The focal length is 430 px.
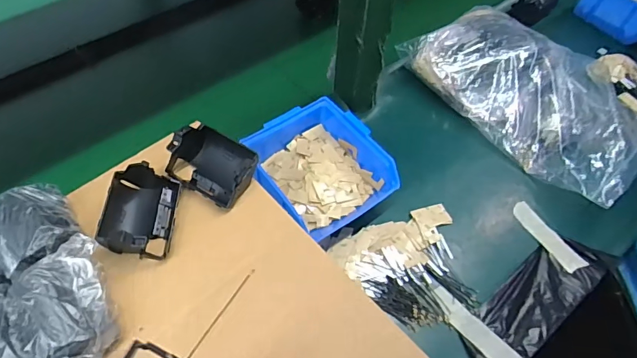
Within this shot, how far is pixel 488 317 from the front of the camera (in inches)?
17.35

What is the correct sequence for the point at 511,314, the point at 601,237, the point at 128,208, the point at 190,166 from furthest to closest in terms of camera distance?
1. the point at 601,237
2. the point at 511,314
3. the point at 190,166
4. the point at 128,208

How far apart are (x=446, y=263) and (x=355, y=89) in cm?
22.7

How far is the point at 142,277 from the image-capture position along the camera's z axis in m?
0.332

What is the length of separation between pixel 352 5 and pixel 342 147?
6.20 inches

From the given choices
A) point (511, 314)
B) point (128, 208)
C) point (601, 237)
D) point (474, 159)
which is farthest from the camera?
point (474, 159)

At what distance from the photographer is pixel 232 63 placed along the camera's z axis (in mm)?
710

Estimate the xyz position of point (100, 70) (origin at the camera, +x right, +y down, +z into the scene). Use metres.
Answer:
(-0.348, -0.174, 0.661)

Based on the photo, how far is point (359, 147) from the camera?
49.1 cm

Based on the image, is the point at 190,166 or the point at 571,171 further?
the point at 571,171

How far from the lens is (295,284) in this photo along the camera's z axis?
33.8 cm

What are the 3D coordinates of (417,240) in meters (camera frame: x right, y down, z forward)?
(0.106, 0.066, 0.478)

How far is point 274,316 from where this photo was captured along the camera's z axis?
327mm

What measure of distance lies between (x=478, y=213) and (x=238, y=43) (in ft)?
1.513

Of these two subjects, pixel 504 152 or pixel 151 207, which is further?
pixel 504 152

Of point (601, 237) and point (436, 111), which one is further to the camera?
point (436, 111)

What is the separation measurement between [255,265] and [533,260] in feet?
1.003

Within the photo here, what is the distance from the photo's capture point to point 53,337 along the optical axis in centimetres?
27.3

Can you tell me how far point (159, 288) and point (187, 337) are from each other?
0.044 metres

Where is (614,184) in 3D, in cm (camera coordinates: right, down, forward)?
(31.6, 0.5, 48.7)

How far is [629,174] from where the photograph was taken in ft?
1.695

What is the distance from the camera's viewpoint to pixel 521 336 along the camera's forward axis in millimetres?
428

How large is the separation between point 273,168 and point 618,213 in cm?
38.0
